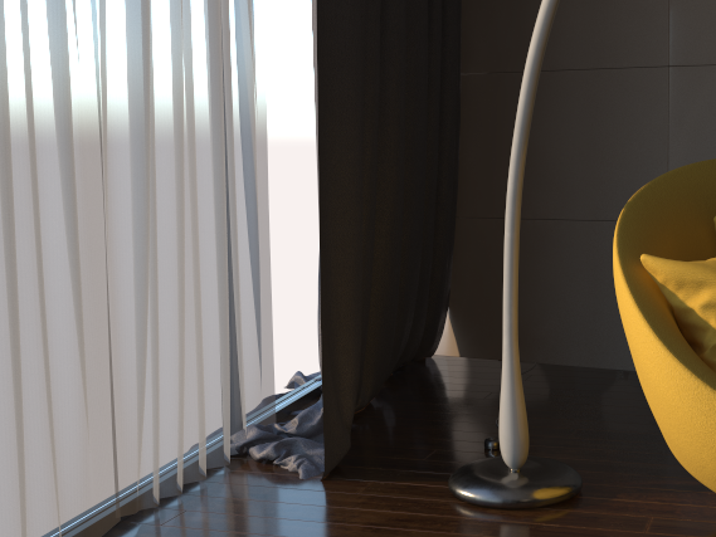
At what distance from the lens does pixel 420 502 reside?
128 inches

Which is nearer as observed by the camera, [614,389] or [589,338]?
[614,389]

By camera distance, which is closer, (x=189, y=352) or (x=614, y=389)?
(x=189, y=352)

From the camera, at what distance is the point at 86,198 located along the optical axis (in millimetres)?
2953

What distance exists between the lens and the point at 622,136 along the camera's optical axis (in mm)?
4926

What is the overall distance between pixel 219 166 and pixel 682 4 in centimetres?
232

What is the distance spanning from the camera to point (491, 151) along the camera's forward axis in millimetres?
5295

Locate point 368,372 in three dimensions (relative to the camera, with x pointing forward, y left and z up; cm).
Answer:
(439, -4, -41)

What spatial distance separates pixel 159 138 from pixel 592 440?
5.84 ft

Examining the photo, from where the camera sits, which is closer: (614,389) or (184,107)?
(184,107)

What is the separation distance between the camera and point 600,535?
291 cm

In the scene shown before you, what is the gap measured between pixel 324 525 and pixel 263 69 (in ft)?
5.54

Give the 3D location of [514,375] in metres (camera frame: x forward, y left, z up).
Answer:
(3.30, -0.47, -0.32)

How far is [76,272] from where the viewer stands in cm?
285

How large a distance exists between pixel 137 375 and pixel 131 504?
36cm

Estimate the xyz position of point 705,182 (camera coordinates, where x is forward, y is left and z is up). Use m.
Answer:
(3.35, -1.08, 0.27)

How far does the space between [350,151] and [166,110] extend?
641 mm

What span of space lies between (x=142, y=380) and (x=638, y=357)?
1364mm

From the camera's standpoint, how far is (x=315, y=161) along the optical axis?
4.74 meters

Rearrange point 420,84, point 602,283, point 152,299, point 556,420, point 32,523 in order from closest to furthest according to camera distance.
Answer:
point 32,523, point 152,299, point 556,420, point 420,84, point 602,283

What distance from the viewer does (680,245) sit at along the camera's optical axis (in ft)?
10.4

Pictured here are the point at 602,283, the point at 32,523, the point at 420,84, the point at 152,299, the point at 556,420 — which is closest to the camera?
the point at 32,523

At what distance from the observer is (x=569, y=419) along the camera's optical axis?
13.7ft
